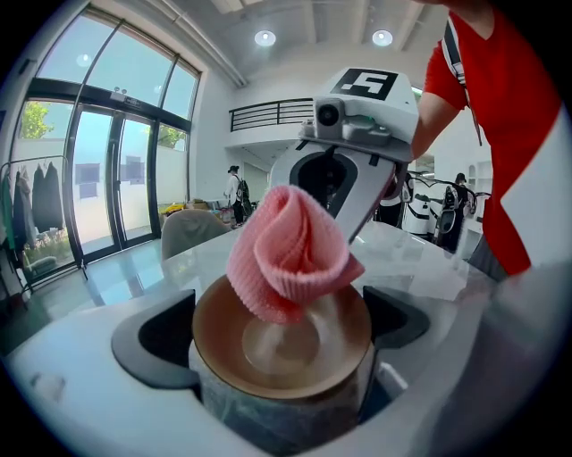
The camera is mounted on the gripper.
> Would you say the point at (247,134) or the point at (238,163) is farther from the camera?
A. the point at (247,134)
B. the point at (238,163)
B
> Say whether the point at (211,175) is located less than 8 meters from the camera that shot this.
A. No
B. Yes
B
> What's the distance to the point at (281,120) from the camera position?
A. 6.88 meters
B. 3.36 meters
B
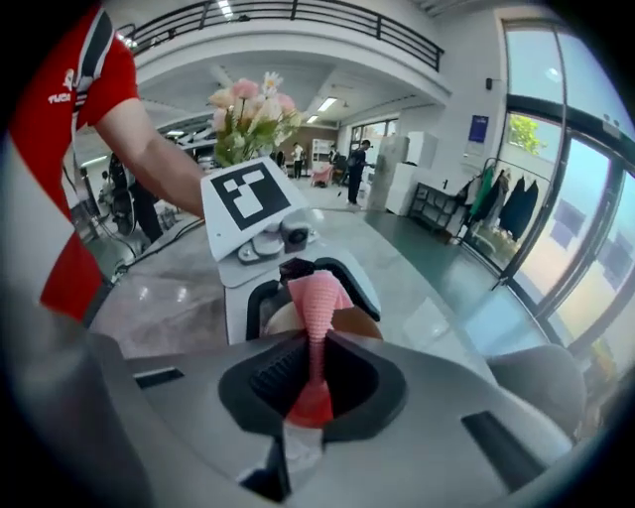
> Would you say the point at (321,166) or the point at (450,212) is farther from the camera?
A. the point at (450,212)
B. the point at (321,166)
B
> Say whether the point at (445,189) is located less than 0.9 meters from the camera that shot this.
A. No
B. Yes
A
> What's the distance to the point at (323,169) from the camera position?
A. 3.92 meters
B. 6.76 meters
A
